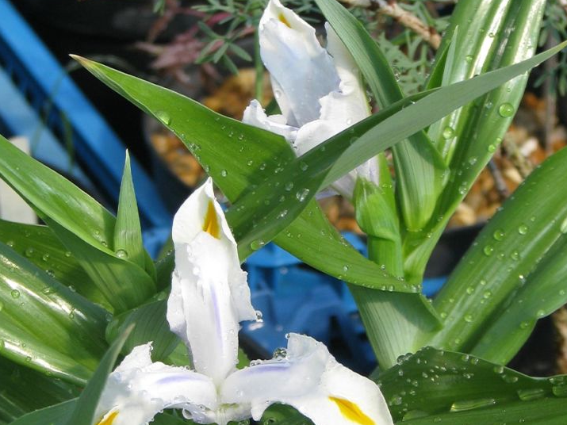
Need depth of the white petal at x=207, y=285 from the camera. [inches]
14.6 in or so.
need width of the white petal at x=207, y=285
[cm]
Looks like 1.6 cm.
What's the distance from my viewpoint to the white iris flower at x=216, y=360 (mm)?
The depth is 381 mm.
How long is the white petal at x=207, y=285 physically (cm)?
I'd say 4.2 cm.
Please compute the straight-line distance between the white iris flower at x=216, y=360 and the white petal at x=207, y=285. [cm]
Somewhere around 1.9 cm.
